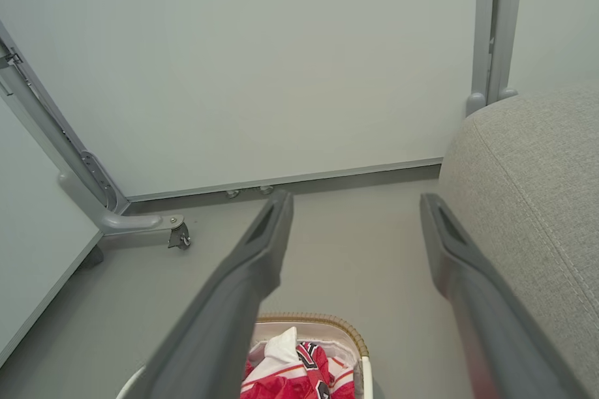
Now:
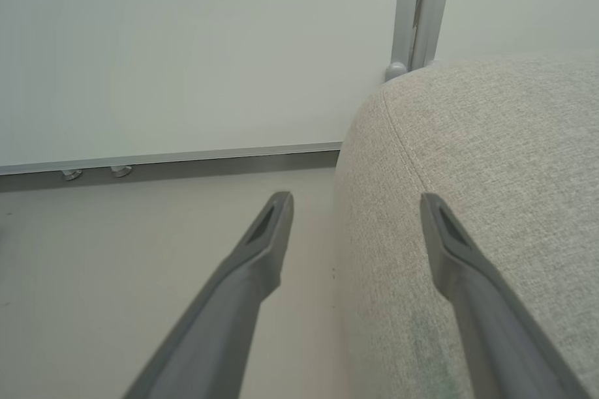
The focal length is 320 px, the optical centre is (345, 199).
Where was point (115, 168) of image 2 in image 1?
[262, 188]
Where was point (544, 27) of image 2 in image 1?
out of view
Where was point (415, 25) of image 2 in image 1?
[490, 60]
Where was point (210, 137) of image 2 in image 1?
[332, 160]
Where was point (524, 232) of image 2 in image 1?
[558, 187]
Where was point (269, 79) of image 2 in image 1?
[377, 114]
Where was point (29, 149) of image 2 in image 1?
[210, 176]
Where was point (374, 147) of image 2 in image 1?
[471, 155]
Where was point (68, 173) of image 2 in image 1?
[230, 193]
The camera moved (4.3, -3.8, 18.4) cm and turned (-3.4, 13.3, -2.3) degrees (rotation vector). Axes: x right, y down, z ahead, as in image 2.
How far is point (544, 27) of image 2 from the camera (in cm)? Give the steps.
Match in image 1: out of view, so can't triangulate
Estimated depth ≈ 55.3 cm
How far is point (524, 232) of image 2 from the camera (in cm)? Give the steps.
Match in image 1: (558, 187)
Lens distortion: small
Corrected for the turn = (558, 187) rotated by (3.4, -13.3, 2.3) degrees = (465, 177)
Disparity in x = 465 − 524 = -59 px
Pixels from centre = 465 − 345 = 120 px
Depth = (focal length × move right − pixels from centre × move ahead) / disparity = (320 × 4.3 − 120 × 18.4) / (-59) = (1376 − 2208) / (-59) = -832 / (-59) = 14.1 cm
